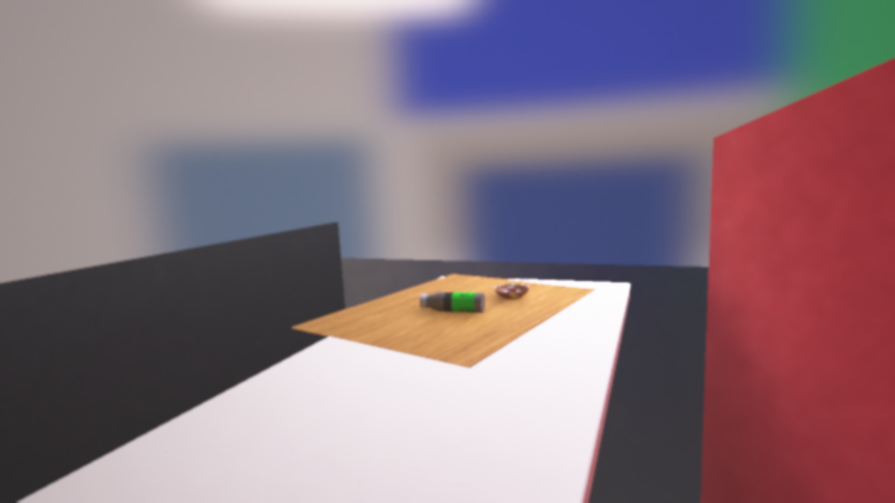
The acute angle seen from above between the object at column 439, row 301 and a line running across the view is 16 degrees.
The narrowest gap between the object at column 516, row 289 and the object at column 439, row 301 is 7.1 centimetres.
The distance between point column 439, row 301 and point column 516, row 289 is 22.2 centimetres.
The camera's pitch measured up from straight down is 81 degrees.
